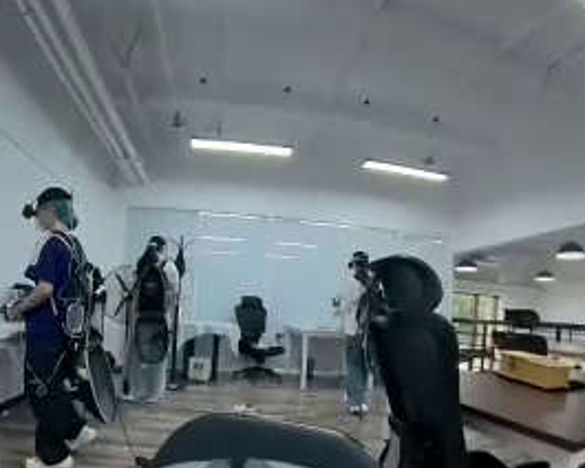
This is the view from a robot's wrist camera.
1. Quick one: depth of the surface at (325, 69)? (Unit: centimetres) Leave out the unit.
358.5
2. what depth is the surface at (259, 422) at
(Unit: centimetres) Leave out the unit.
49.8
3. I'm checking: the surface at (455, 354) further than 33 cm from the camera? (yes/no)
yes
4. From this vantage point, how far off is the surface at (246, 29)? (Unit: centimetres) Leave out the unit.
303.9
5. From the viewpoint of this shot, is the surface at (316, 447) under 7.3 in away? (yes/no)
no
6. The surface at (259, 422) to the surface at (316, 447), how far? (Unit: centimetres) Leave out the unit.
10.5
